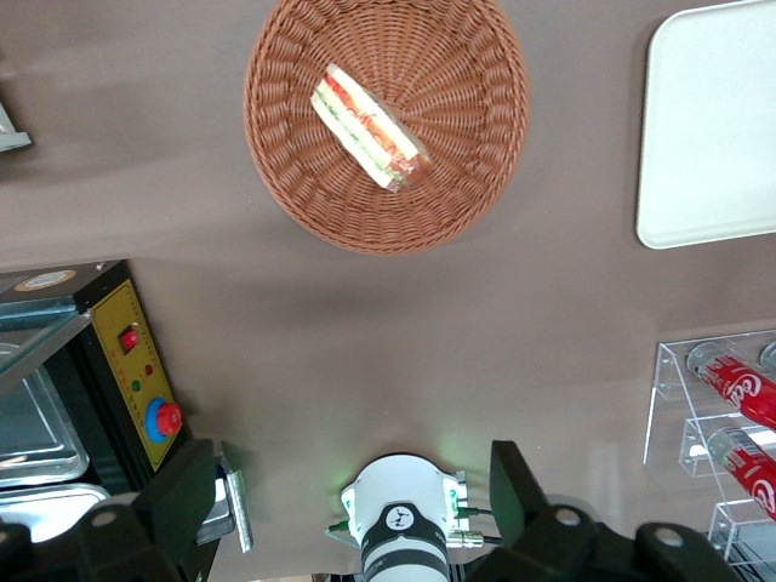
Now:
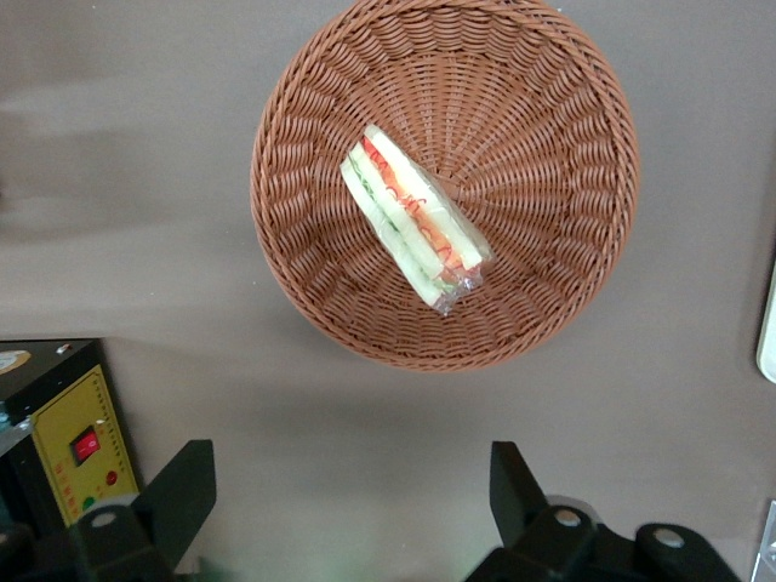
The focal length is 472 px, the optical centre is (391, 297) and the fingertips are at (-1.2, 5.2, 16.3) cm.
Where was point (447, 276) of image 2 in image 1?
[395, 166]
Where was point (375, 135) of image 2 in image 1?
[335, 71]
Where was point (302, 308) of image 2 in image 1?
[291, 212]
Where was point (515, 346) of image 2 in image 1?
[453, 228]
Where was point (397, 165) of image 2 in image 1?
[353, 92]
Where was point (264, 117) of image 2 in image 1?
[251, 61]
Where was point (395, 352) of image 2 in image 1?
[364, 241]
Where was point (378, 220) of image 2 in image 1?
[343, 133]
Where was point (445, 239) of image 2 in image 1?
[391, 140]
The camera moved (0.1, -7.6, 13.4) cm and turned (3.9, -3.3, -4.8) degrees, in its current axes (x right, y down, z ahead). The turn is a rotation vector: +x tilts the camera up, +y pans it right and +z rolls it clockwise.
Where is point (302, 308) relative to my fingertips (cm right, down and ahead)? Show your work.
Same point in image 1: (291, 212)
Lens distortion: small
Without the rotation = (291, 212) rotated by (-3.9, 3.3, 4.8) degrees = (326, 239)
Disparity in y = 239 - 308 = -69 px
Pixels from centre = 239 - 297 = -58 px
Depth = (focal length * move down - pixels from centre * move ahead) / disparity = (472 * (-7.6) - (-58) * 13.4) / (-69) = (-3587.2 - (-777.2)) / (-69) = -2810 / (-69) = 40.7 cm
Right of the camera = (x - centre x) * depth / focal length = (302 - 391) * 40.7 / 472 = -7.7 cm
Down from the camera = (y - centre y) * depth / focal length = (308 - 297) * 40.7 / 472 = 0.9 cm
Offset = (right, down, depth) - fingertips = (-7.7, 0.9, 40.7) - (-1.2, 5.2, 16.3) = (-6.5, -4.3, 24.4) cm
Between the fingers? no
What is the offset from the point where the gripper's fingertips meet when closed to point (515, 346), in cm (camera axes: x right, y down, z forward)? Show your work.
Same point in image 1: (453, 228)
Lens distortion: small
Without the rotation = (453, 228) rotated by (-3.9, 3.3, 4.8) degrees = (485, 267)
Disparity in y = 267 - 346 = -79 px
Pixels from centre = 267 - 297 = -30 px
Depth = (focal length * move down - pixels from centre * move ahead) / disparity = (472 * (-7.6) - (-30) * 13.4) / (-79) = (-3587.2 - (-402)) / (-79) = -3185.2 / (-79) = 40.3 cm
Right of the camera = (x - centre x) * depth / focal length = (515 - 391) * 40.3 / 472 = 10.6 cm
Down from the camera = (y - centre y) * depth / focal length = (346 - 297) * 40.3 / 472 = 4.2 cm
Offset = (right, down, depth) - fingertips = (10.6, 4.2, 40.3) - (-1.2, 5.2, 16.3) = (11.8, -1.0, 24.0) cm
Between the fingers? no
